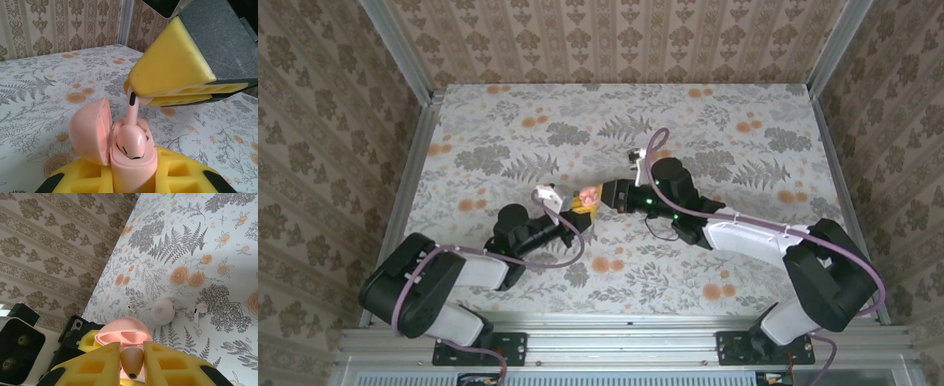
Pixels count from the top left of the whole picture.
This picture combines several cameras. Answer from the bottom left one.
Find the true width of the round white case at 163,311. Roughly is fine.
Roughly 2 inches.
